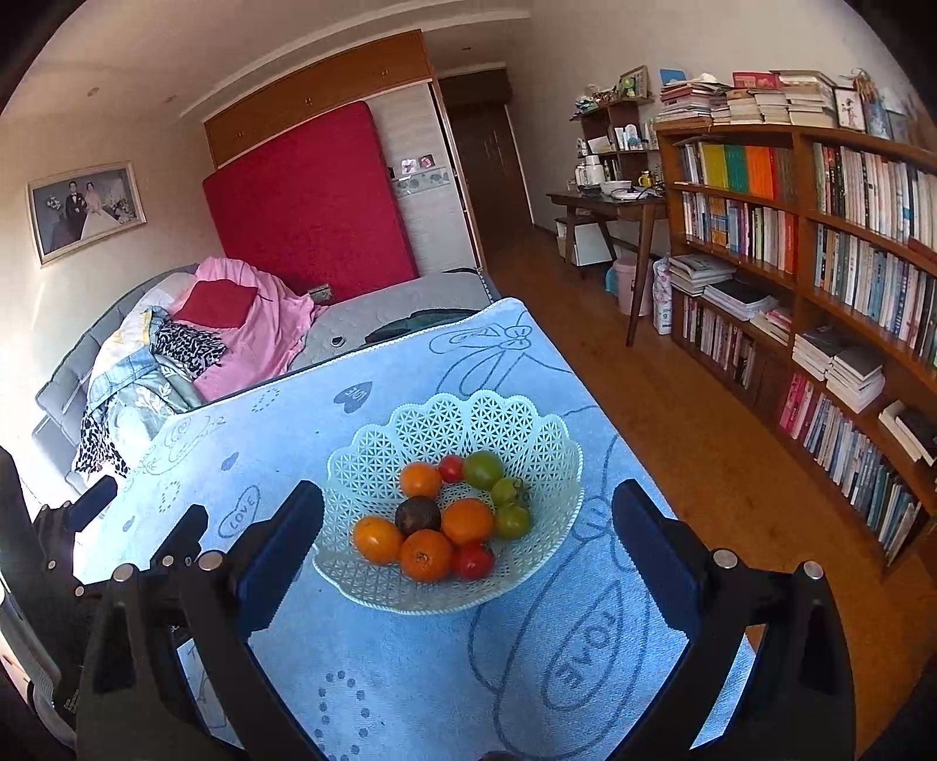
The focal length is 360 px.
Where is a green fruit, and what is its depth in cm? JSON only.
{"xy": [483, 469], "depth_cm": 29.3}
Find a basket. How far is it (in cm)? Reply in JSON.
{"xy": [534, 448], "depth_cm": 29.9}
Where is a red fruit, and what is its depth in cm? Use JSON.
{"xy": [473, 561], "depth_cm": 22.1}
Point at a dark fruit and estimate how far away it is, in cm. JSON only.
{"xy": [417, 513], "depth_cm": 26.3}
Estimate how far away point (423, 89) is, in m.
2.523
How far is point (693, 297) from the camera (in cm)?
140.7
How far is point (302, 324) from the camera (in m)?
2.047
